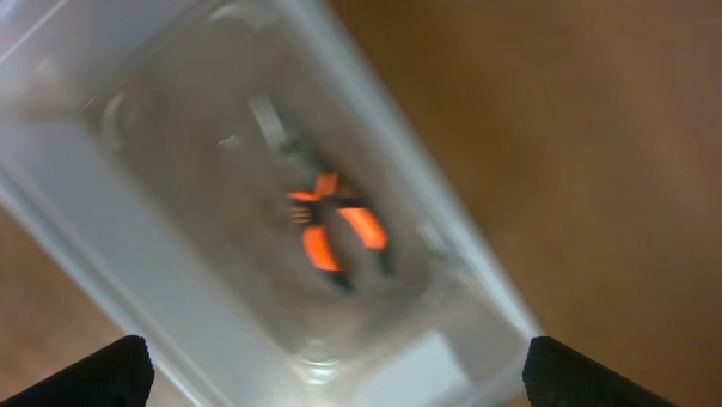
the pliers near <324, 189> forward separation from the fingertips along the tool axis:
22 cm.
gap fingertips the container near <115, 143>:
28 cm.
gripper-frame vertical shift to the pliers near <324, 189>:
Down by 4 cm.
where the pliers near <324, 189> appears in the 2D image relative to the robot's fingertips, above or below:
Above.
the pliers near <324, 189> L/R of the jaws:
Left.
